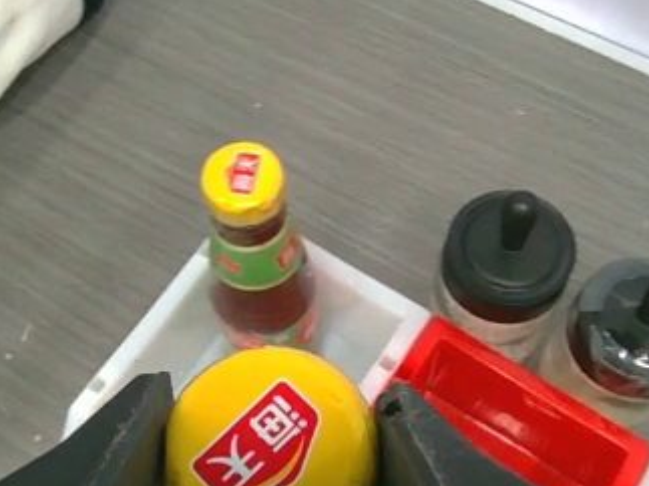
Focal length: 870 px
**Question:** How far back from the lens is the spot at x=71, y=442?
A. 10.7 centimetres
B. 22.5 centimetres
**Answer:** A.

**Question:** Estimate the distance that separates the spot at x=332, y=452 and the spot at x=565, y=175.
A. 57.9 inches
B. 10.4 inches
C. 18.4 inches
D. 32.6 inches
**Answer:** C.

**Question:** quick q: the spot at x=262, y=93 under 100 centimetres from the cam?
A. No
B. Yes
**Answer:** B.

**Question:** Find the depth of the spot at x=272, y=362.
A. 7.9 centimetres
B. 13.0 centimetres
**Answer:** B.

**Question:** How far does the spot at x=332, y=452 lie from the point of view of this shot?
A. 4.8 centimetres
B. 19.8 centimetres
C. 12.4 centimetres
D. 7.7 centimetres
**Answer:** C.

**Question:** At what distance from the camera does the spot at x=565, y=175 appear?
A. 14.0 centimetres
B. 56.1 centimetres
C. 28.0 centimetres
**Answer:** B.

